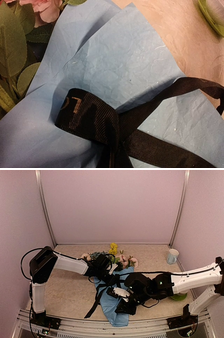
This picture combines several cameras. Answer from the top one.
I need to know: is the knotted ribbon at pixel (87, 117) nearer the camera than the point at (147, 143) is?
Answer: yes
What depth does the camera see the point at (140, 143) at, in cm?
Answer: about 10.8 cm
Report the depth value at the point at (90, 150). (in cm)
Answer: about 9.5 cm
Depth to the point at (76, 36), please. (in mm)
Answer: about 107 mm
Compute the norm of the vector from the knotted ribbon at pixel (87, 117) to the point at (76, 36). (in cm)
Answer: about 7.4 cm
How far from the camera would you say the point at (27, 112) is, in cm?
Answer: about 8.5 cm
